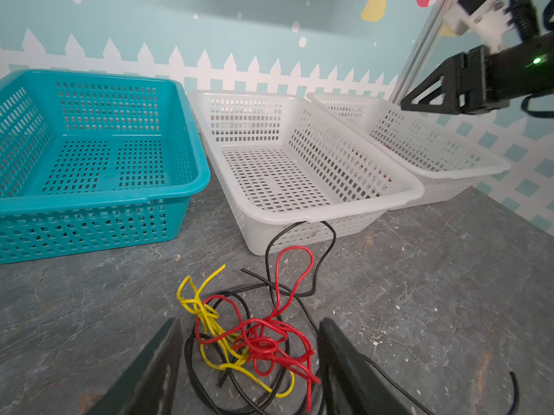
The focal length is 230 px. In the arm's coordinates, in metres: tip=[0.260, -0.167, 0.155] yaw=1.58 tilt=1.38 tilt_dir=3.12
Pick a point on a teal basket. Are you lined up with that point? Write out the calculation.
Teal basket: at (64, 166)
Where the gripper would land if it went straight down: below the picture
Error right in the picture ≈ -0.278 m
Error up in the picture ≈ 0.294 m
Picture right, in the arm's axes = (cos(yaw), sin(yaw)) = (cos(1.58), sin(1.58)) = (-0.009, 1.000)
Picture up, in the arm's axes = (-sin(yaw), cos(yaw)) = (-1.000, -0.009)
Move = error right · picture right + error up · picture up = -0.278 · (-0.009, 1.000) + 0.294 · (-1.000, -0.009) = (-0.291, -0.281) m
New position = tip + move = (0.260, -0.167) + (-0.291, -0.281) = (-0.031, -0.448) m
Distance to move = √((-0.291)² + (-0.281)²) = 0.405 m
Lined up (within 0.02 m)? 0.405 ≥ 0.02, so no
